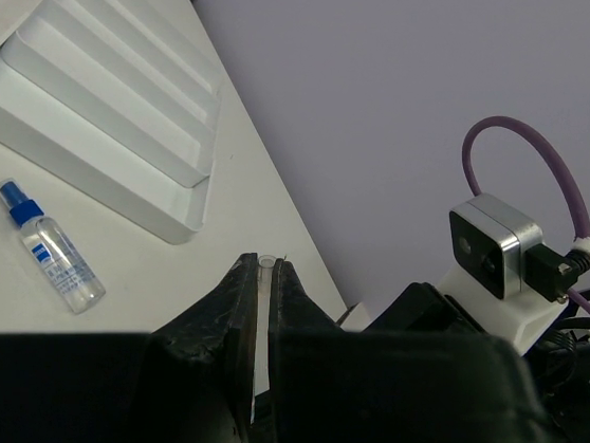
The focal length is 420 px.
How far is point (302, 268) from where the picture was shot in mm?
717

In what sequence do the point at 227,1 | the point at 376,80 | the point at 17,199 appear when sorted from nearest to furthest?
1. the point at 17,199
2. the point at 376,80
3. the point at 227,1

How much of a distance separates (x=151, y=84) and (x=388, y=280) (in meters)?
0.529

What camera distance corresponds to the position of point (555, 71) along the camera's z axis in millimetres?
612

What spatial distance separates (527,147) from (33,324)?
0.679 m

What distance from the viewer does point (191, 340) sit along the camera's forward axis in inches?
2.92

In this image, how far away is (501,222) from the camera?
0.665ft

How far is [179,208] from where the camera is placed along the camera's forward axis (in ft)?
1.736

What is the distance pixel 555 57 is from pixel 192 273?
23.49 inches

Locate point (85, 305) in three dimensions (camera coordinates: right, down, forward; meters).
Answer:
(-0.185, 0.074, 0.359)

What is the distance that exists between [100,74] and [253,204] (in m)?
0.289

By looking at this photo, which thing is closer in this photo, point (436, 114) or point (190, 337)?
point (190, 337)

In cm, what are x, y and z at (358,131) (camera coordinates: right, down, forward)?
(11.5, -16.3, 75.7)

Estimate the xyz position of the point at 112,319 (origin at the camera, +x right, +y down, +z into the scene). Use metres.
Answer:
(-0.177, 0.095, 0.394)

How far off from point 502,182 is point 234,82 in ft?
1.763

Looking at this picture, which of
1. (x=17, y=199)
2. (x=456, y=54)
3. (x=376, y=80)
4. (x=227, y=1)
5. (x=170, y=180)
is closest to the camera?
(x=17, y=199)

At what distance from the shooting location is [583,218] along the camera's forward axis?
0.202 m

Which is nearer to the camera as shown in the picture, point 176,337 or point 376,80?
point 176,337

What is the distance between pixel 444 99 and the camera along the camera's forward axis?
26.97 inches

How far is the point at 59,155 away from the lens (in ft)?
1.280

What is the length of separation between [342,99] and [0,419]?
77.4 cm

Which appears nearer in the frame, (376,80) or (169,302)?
(169,302)

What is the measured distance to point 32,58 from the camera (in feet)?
1.351
